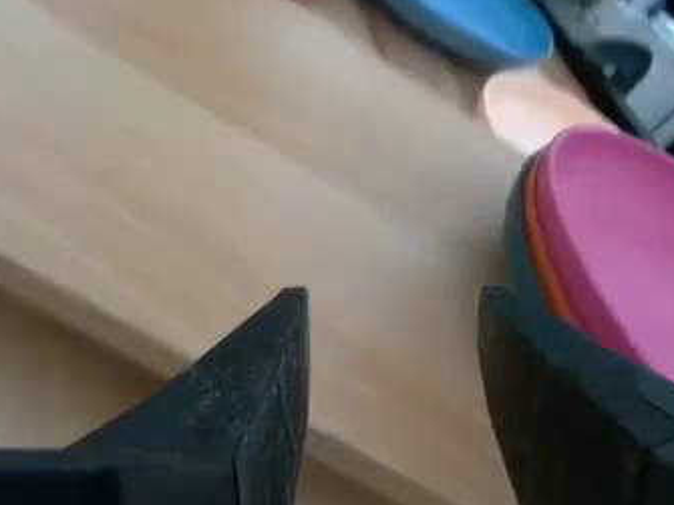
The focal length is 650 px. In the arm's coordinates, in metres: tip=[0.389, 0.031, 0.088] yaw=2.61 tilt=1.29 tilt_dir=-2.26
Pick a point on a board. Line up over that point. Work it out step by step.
Board: pixel (63, 95)
Spot straight below the gripper: (264, 460)
Gap right in the image ≈ -0.074 m
Gap up in the image ≈ 0.088 m
Image right, in the arm's axes = (cos(yaw), sin(yaw)) = (cos(2.61), sin(2.61)) = (-0.862, 0.507)
Image up, in the arm's axes = (-sin(yaw), cos(yaw)) = (-0.507, -0.862)
Move = gap right * image right + gap up * image up = -0.074 * (-0.862, 0.507) + 0.088 * (-0.507, -0.862) = (0.019, -0.113) m
Goal = tip + move = (0.389, 0.031) + (0.019, -0.113) = (0.408, -0.082) m
Length of the move = sqrt(0.019^2 + (-0.113)^2) = 0.115 m
Already lined up (within 0.02 m)? 0.115 >= 0.02, so no
